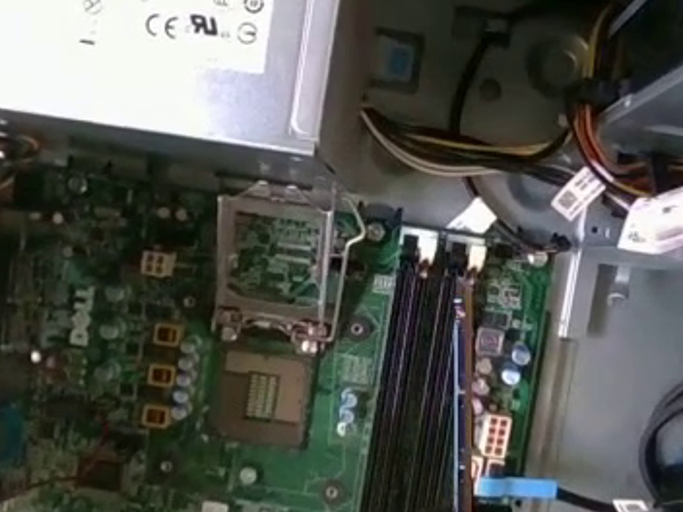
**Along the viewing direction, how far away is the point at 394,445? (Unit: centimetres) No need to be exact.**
33

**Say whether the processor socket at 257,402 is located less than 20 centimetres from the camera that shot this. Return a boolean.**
False

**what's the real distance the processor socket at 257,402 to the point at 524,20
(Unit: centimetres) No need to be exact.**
21

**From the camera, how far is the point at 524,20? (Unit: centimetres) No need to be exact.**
34

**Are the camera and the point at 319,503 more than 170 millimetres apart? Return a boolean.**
True

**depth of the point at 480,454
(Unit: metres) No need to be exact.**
0.33

